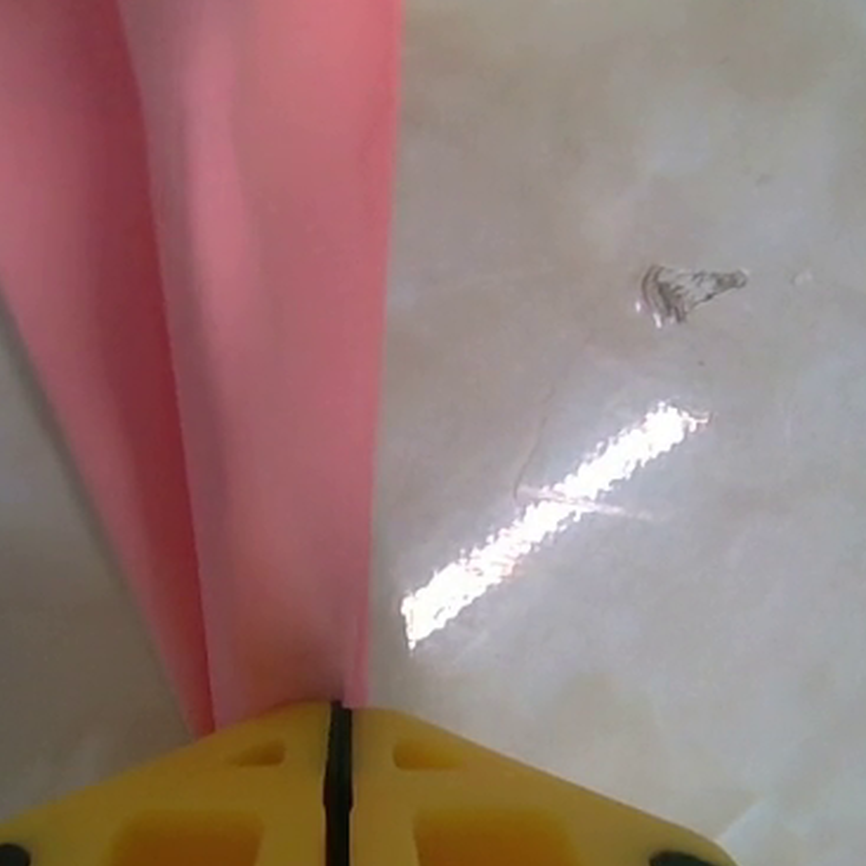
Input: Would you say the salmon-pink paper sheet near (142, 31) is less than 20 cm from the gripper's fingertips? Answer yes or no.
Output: Yes
